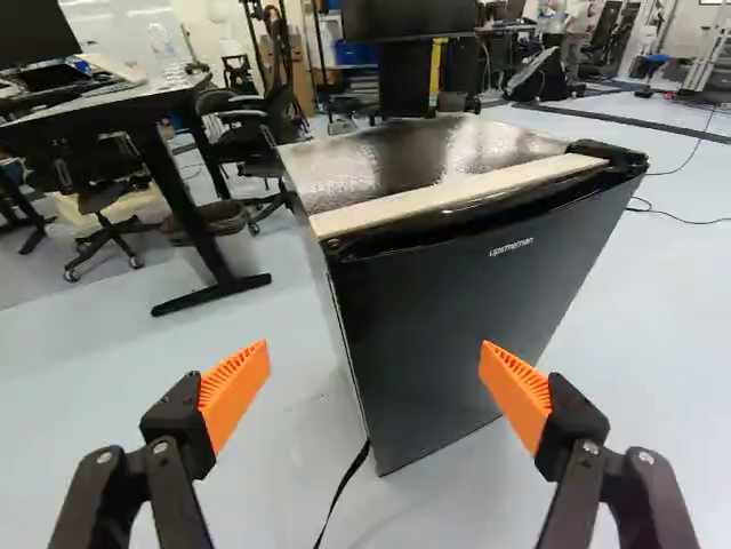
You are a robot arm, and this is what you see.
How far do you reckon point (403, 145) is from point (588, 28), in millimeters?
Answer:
About 7514 mm
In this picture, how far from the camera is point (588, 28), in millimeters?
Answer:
About 4899 mm
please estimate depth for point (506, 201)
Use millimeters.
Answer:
About 330 mm
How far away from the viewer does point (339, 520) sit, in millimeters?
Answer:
About 717 mm
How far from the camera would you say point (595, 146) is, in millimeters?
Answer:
About 396 mm
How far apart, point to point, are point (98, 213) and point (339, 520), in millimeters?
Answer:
About 2062 mm
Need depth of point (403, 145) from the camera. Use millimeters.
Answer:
About 485 mm
